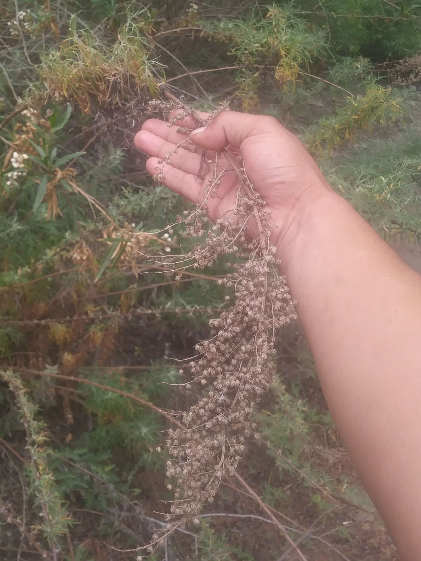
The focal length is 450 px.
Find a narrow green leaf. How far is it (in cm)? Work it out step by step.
Position in the image: (107, 260)
Edge pixels: (94, 283), (117, 241)
Apparent size = √((117 − 94)² + (283 − 241)²) = 48 px
True size ≈ 5.2 cm
Depth = focal length × true size ÷ apparent size = 450 × 5.2 ÷ 48 = 48.8 cm
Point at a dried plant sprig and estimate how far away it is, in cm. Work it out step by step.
Position in the image: (228, 342)
Edge pixels: (197, 520), (214, 113)
Apparent size = √((214 − 197)² + (520 − 113)²) = 407 px
True size ≈ 33.8 cm
Depth = focal length × true size ÷ apparent size = 450 × 33.8 ÷ 407 = 37.4 cm
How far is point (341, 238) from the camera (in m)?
0.480
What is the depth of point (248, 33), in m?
0.628
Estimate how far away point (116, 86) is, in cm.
54.8
